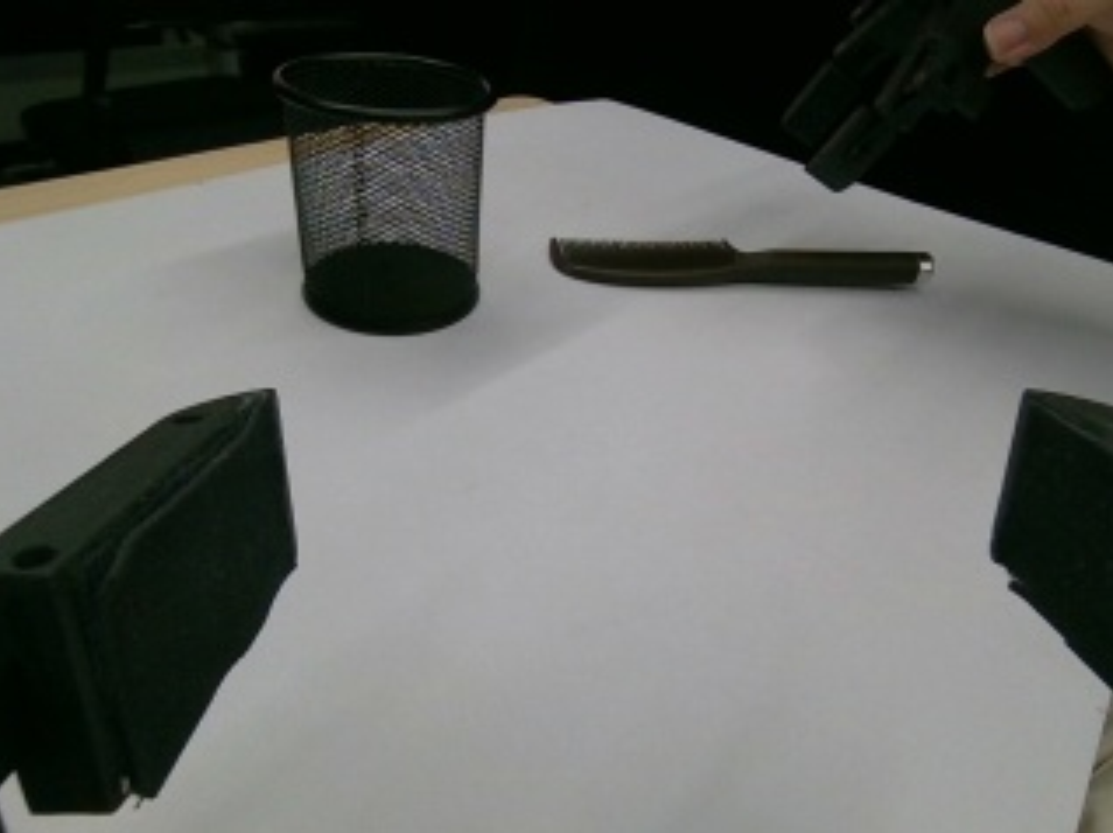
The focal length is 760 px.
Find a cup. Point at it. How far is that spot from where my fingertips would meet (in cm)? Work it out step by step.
Where the fingertips would meet: pixel (661, 433), depth ≈ 11.2 cm
Cup: pixel (379, 218), depth ≈ 30.8 cm
Ahead = object depth − fingertip depth = 30.8 − 11.2 = 19.6 cm
Right of the fingertips ≈ -9.7 cm
Down from the fingertips ≈ -8.4 cm
Total distance = √(ahead² + right² + down²) = √(19.6² + (-9.7)² + (-8.4)²) = 23.4 cm
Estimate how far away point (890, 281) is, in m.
0.437
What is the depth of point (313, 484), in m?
0.261
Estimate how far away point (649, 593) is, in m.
0.241
